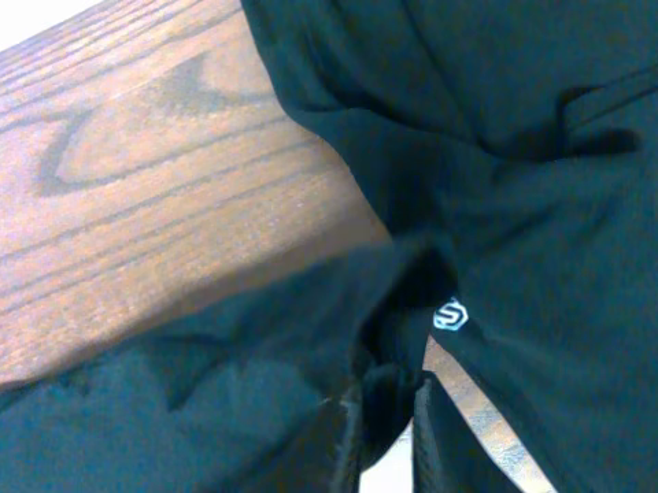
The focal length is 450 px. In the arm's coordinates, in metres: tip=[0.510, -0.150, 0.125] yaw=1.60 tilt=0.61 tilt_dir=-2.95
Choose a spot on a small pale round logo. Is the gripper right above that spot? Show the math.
Small pale round logo: pixel (451, 315)
Where the gripper would land: (415, 359)
Gap right in the image ≈ 0.018 m
Gap up in the image ≈ 0.020 m
Image right, in the arm's axes = (cos(yaw), sin(yaw)) = (cos(1.60), sin(1.60)) = (-0.029, 1.000)
Image up, in the arm's axes = (-sin(yaw), cos(yaw)) = (-1.000, -0.029)
Move = gap right · image right + gap up · image up = 0.018 · (-0.029, 1.000) + 0.020 · (-1.000, -0.029) = (-0.021, 0.017) m
Goal = tip + move = (0.510, -0.150) + (-0.021, 0.017) = (0.489, -0.133) m
Length of the move = √((-0.021)² + 0.017²) = 0.027 m
Lined up (within 0.02 m)? 0.027 ≥ 0.02, so no
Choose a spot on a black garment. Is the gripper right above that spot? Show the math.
Black garment: pixel (625, 245)
Where the gripper would land: (415, 359)
Gap right in the image ≈ 0.092 m
Gap up in the image ≈ 0.051 m
Image right, in the arm's axes = (cos(yaw), sin(yaw)) = (cos(1.60), sin(1.60)) = (-0.029, 1.000)
Image up, in the arm's axes = (-sin(yaw), cos(yaw)) = (-1.000, -0.029)
Move = gap right · image right + gap up · image up = 0.092 · (-0.029, 1.000) + 0.051 · (-1.000, -0.029) = (-0.054, 0.091) m
Goal = tip + move = (0.510, -0.150) + (-0.054, 0.091) = (0.456, -0.059) m
Length of the move = √((-0.054)² + 0.091²) = 0.106 m
Lined up (within 0.02 m)? 0.106 ≥ 0.02, so no
